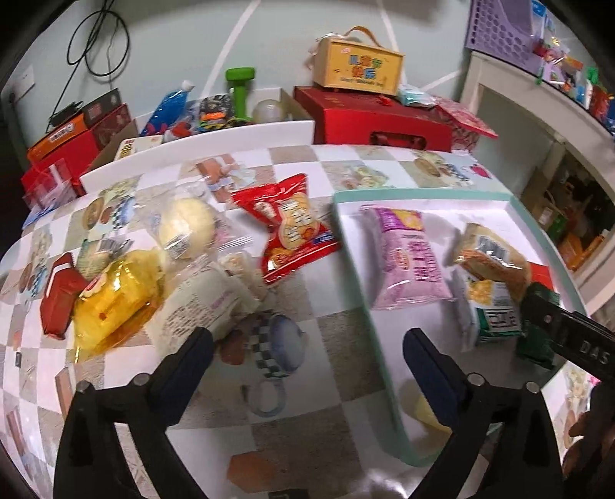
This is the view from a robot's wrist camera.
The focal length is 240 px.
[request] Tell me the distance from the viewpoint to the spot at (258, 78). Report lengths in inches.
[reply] The depth of the spot at (258, 78) is 17.8 in.
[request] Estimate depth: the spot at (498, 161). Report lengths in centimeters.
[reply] The spot at (498, 161) lies at roughly 85.0 cm from the camera.
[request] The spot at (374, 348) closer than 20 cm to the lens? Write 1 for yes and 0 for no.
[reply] 1
